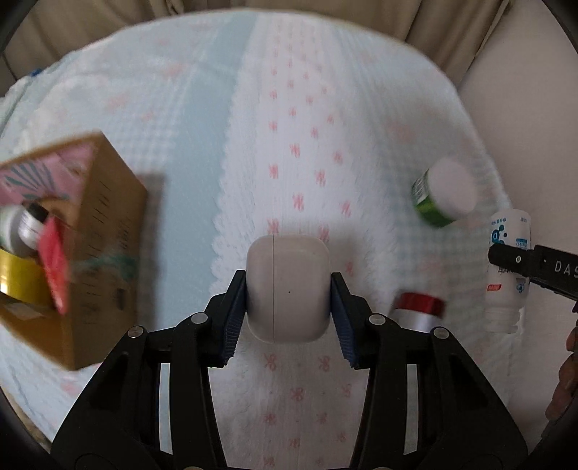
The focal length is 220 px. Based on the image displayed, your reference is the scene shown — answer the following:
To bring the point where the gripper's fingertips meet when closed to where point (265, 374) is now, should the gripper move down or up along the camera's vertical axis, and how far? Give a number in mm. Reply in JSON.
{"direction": "down", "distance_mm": 96}

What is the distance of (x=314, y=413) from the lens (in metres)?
0.156

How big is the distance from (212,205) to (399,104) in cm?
33.9

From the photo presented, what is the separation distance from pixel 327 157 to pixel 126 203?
0.716 ft

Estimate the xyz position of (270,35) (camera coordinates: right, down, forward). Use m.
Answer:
(-0.038, -0.402, 0.339)

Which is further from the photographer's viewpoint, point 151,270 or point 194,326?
point 151,270

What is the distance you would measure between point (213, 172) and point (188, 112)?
4.33 inches

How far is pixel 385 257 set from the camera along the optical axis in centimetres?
21.6

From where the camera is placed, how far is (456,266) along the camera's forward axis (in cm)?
23.0

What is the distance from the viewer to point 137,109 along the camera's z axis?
0.242 meters

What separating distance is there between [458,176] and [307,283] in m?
0.215

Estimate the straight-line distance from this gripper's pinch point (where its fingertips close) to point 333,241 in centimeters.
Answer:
9.8

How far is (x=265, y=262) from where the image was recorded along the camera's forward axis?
109 millimetres

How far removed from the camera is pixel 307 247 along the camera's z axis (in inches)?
4.41

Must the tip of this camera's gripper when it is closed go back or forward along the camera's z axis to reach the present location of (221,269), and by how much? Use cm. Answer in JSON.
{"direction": "forward", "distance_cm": 6.4}

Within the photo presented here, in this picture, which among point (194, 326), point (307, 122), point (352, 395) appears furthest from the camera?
point (307, 122)

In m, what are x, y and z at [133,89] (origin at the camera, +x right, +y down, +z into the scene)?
(-0.267, -0.237, 0.257)

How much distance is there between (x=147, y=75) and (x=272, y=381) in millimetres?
489

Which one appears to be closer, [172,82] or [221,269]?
[221,269]

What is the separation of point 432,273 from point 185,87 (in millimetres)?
424

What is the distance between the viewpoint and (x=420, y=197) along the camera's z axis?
0.756ft

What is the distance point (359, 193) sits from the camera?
9.33 inches

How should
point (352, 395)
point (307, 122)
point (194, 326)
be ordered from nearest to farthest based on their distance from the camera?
point (194, 326) → point (352, 395) → point (307, 122)

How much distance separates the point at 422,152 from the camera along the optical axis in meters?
0.279

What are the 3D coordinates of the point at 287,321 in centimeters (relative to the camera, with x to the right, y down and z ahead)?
(-0.1, 4.8, 10.7)

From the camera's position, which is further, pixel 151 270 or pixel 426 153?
pixel 426 153

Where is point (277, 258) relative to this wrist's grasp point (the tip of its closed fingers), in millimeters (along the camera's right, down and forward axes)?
(-5, -19, -21)
